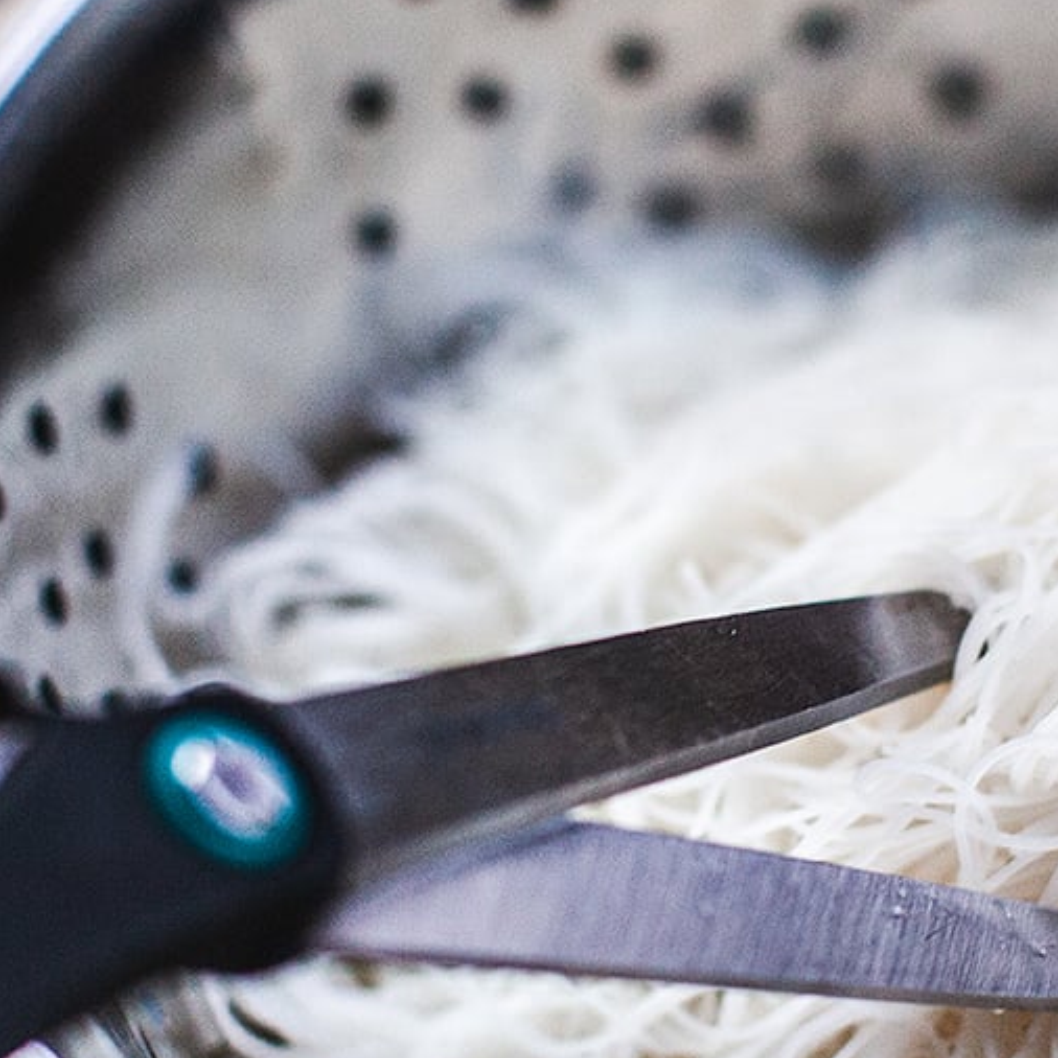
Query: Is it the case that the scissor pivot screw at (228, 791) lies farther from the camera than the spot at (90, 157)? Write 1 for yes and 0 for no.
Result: 0
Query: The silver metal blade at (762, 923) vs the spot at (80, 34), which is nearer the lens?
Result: The silver metal blade at (762, 923)
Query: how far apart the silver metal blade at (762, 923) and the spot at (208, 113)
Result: 5.1 in
